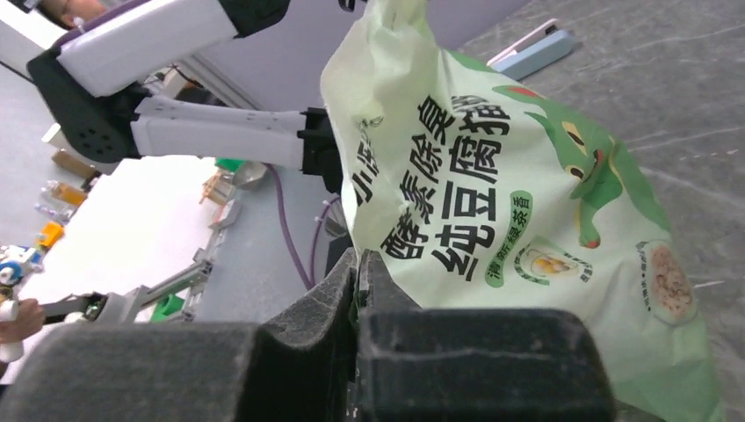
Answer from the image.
How far ahead of your fingertips is the bag at (500,202), counting only the way the gripper faces?
a: 6.7 cm
b: 4.8 cm
c: 13.3 cm
d: 9.5 cm
b
If I wanted my jaws lined up with the bag at (500,202), how far would I slide sideways?
a: 6.8 cm to the left
b: 6.8 cm to the right
b
